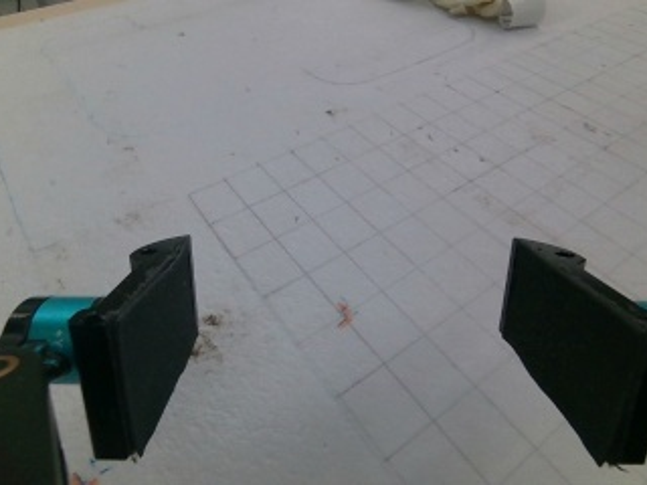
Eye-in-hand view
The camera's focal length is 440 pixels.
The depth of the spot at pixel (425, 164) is 9.0 in.
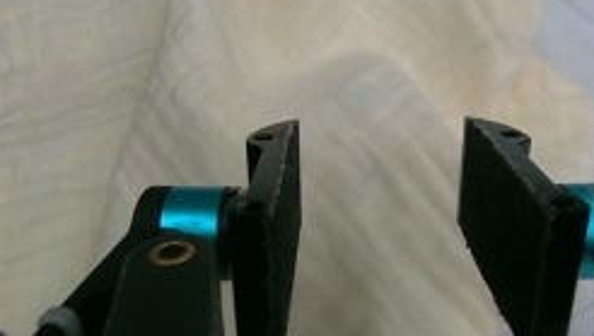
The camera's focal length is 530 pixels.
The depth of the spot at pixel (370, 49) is 7.4 in.
